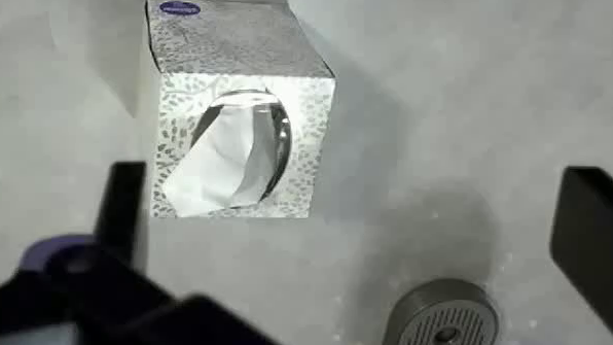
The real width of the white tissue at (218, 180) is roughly 0.080 m.
